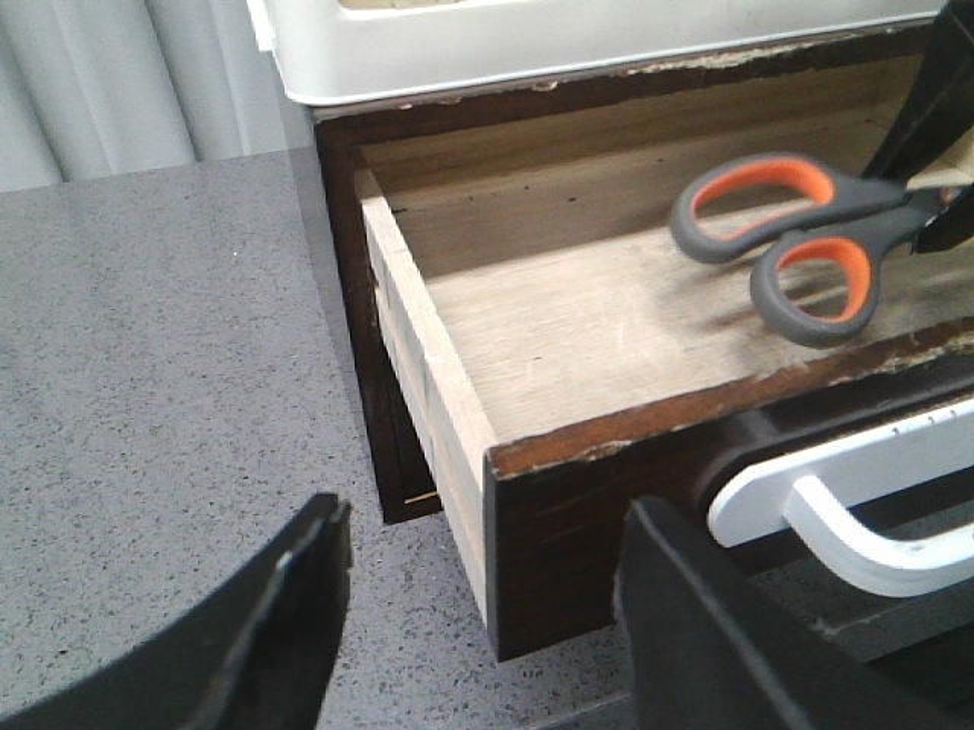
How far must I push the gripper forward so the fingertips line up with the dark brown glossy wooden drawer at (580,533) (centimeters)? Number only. 4.9
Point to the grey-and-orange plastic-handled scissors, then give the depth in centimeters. (786,238), 27.4 cm
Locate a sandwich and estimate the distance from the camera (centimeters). Not in the image.
